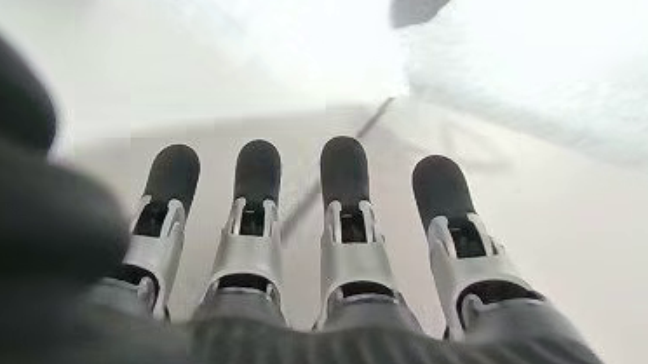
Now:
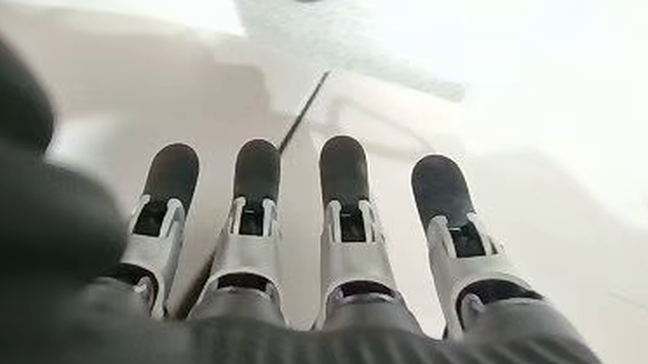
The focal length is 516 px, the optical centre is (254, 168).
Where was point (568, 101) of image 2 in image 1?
out of view
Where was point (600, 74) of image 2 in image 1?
out of view
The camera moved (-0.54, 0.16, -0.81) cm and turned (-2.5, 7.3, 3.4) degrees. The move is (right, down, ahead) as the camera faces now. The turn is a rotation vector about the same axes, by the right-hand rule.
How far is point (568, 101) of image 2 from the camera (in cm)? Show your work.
Match in image 1: out of view, so can't triangulate
Depth ≈ 49.7 cm
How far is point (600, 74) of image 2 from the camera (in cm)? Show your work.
Match in image 1: out of view, so can't triangulate
Depth ≈ 48.6 cm
